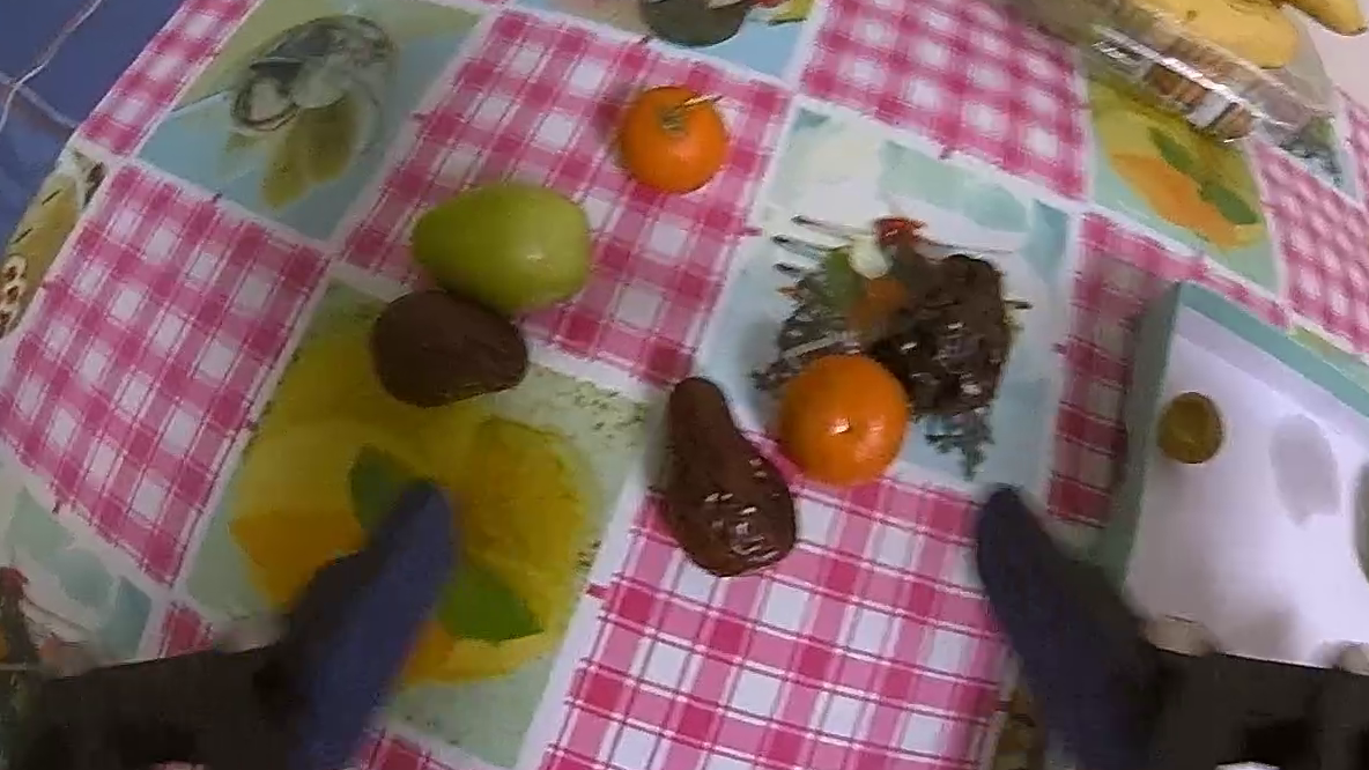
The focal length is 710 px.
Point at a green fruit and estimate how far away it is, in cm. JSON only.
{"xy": [504, 246], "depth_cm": 18.6}
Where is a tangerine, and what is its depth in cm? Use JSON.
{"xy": [845, 414], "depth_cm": 18.0}
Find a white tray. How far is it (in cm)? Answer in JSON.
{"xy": [1308, 400], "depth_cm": 21.9}
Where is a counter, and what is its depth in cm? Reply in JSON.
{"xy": [787, 666], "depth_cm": 17.5}
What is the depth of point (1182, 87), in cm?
26.9
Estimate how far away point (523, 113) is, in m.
0.244
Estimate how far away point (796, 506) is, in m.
0.178
